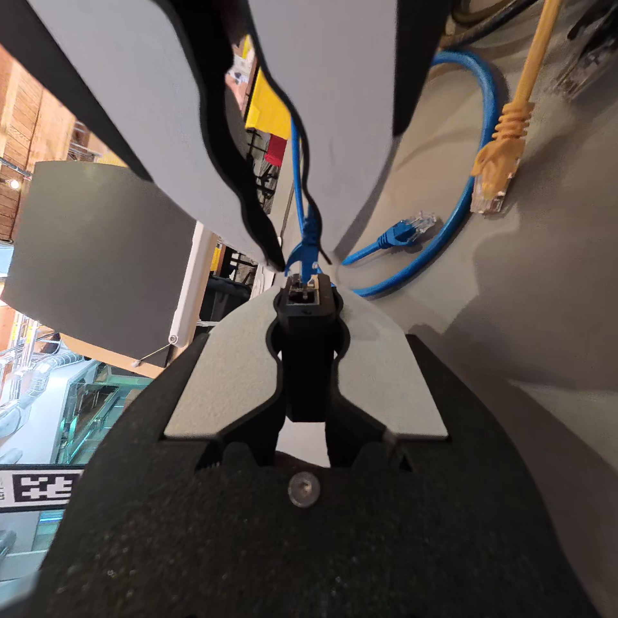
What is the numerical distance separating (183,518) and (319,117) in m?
0.086

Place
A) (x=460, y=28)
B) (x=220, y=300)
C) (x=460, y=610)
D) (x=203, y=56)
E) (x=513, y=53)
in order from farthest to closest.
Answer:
(x=220, y=300) → (x=460, y=28) → (x=513, y=53) → (x=203, y=56) → (x=460, y=610)

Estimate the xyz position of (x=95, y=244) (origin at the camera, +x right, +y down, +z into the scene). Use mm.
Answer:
(-351, -106, 427)

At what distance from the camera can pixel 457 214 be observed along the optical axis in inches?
5.09

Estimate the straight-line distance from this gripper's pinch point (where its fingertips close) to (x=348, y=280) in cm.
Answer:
8.9

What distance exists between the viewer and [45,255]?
1.520 ft

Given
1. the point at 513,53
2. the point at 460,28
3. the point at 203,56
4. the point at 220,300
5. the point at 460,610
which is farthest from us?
the point at 220,300

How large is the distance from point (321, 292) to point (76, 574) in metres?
0.092

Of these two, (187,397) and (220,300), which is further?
(220,300)

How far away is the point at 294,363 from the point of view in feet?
0.332

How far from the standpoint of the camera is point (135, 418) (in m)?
0.065

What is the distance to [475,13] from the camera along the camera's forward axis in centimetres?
14.1

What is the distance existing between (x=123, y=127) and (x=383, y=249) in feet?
0.517

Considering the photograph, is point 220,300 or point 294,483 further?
point 220,300

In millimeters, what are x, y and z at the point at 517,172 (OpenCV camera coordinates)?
(90, -59, 112)

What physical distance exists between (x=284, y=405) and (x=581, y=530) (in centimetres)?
9.2

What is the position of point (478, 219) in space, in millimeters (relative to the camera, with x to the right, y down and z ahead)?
(81, -43, 124)

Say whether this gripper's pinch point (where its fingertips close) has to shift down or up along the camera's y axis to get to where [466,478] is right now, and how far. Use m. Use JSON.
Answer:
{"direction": "down", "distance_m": 0.045}

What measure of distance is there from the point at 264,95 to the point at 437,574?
0.365 m

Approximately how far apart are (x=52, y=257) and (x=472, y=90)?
0.627 metres

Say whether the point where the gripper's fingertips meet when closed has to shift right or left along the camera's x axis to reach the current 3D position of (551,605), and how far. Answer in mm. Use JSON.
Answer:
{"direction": "right", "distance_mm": 36}

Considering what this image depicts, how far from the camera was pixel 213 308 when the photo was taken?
68.74 inches

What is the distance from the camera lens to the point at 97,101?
2.43 inches

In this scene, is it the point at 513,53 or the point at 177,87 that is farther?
the point at 513,53

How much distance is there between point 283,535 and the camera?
1.70 inches

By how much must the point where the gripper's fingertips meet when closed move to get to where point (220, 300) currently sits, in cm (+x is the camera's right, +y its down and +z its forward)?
(-59.9, -4.6, 161.3)

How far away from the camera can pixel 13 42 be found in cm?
5.4
